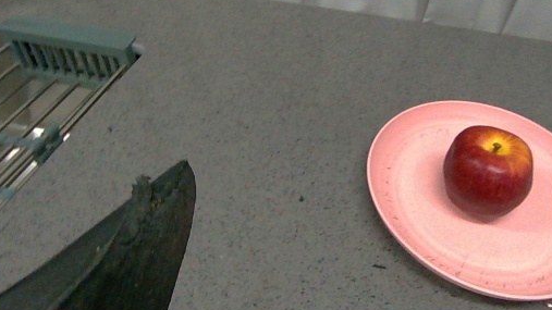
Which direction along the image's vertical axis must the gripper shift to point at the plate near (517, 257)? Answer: Down
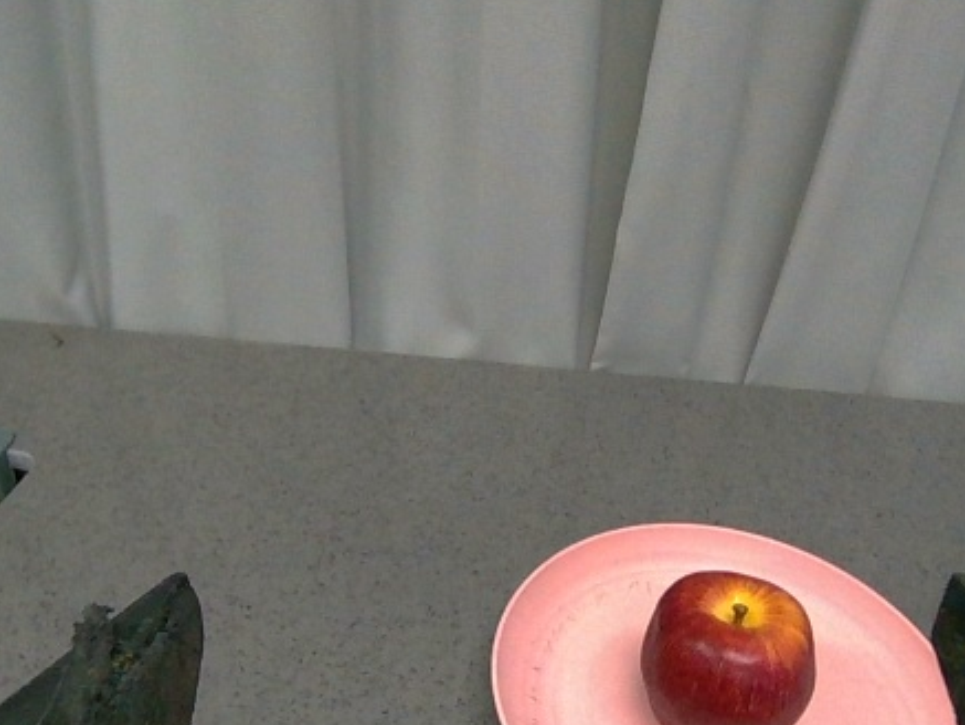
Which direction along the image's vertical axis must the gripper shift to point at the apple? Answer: Down
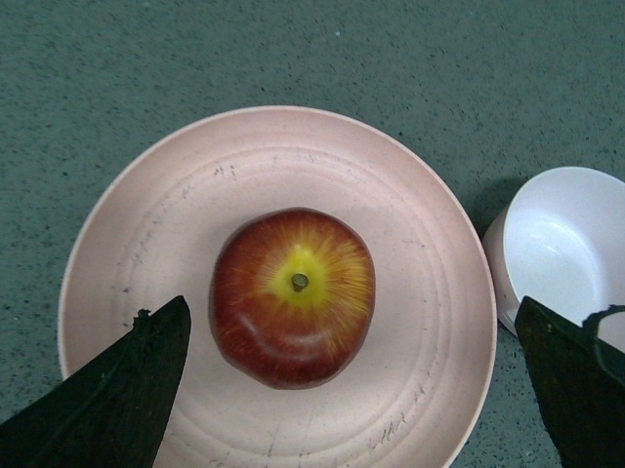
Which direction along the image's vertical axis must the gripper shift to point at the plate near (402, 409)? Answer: Down
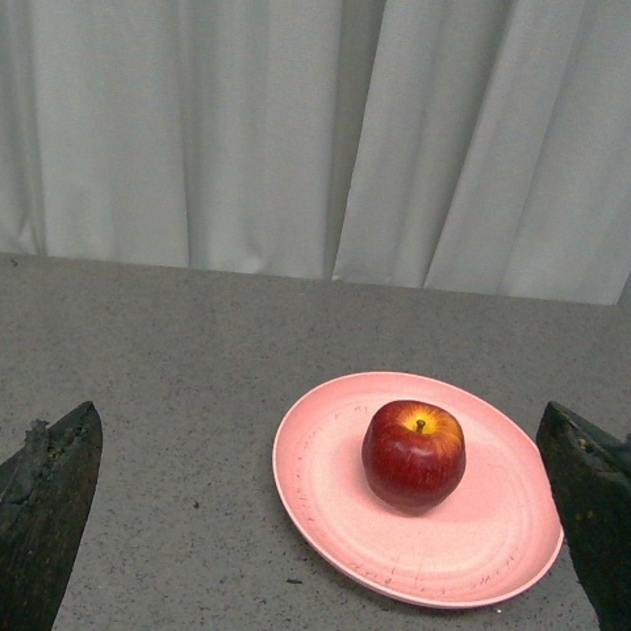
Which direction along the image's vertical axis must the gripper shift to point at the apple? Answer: Down
